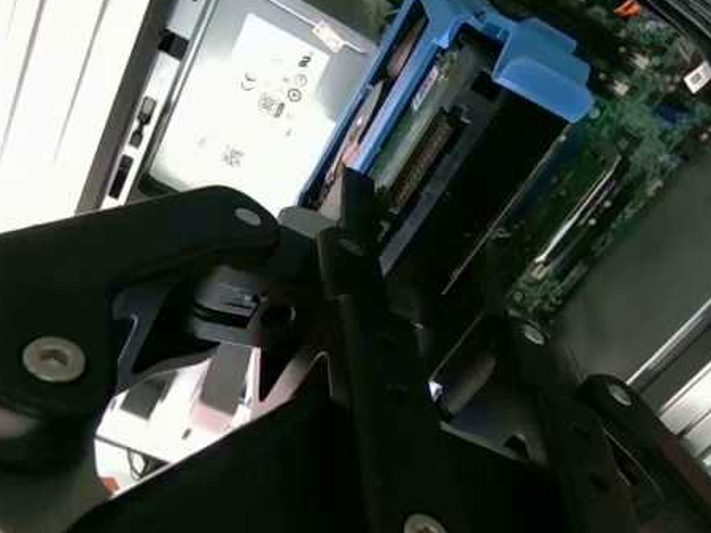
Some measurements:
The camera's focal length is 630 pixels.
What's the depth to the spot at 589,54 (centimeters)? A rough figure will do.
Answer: 43 centimeters
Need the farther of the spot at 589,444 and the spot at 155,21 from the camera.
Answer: The spot at 155,21
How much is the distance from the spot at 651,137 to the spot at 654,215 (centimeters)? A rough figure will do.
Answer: 6 centimeters
